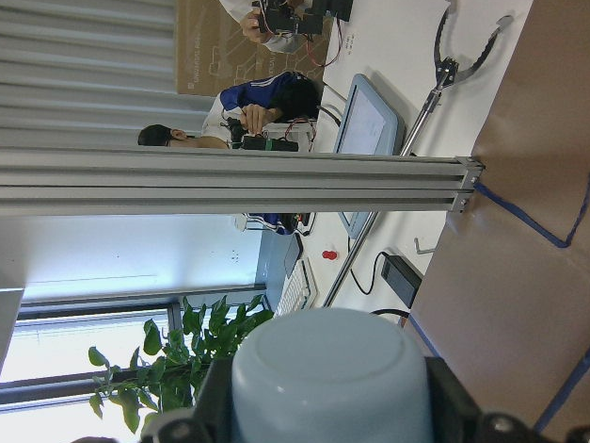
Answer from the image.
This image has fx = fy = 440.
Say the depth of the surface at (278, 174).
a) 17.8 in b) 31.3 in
a
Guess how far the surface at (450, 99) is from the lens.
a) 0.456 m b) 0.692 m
b
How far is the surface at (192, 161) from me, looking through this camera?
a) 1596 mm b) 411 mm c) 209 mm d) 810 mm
b
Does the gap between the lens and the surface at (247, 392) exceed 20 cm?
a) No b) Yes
a
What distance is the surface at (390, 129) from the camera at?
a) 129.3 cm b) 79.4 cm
b
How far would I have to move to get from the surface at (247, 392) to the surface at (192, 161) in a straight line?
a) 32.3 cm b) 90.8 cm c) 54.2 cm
a
